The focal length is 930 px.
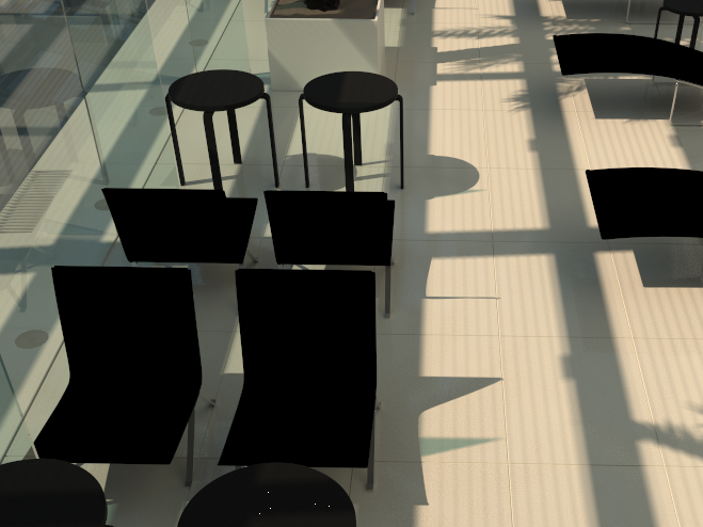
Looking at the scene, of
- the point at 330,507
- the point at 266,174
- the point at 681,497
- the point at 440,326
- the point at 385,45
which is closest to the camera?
the point at 330,507

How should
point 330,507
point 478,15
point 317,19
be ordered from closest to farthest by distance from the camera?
1. point 330,507
2. point 317,19
3. point 478,15

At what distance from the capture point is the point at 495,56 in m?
9.69

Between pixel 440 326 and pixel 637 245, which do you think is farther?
pixel 637 245

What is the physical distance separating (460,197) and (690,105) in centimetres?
277

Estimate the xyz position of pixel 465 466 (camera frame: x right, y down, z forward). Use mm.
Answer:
(594, 1054, 4746)

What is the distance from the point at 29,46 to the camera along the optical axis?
5.57 meters

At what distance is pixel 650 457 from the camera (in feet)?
15.6

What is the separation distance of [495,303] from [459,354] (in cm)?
60

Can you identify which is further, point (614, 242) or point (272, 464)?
point (614, 242)

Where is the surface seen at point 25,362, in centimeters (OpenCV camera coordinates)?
(-181, 56, 530)

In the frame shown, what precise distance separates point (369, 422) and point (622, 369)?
1.70m

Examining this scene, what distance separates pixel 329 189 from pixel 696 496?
389cm

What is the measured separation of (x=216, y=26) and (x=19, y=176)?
160 inches

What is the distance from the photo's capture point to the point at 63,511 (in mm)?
3574

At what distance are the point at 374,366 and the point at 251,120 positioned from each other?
4152 millimetres

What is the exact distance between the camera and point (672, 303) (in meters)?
5.93

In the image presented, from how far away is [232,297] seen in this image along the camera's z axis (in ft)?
20.3

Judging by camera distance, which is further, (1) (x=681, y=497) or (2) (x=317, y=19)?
(2) (x=317, y=19)

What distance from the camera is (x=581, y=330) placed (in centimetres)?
573

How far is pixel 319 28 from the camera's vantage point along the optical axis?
344 inches

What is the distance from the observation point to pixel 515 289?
20.1ft

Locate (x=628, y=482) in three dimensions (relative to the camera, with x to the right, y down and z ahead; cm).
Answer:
(142, 111, 459)
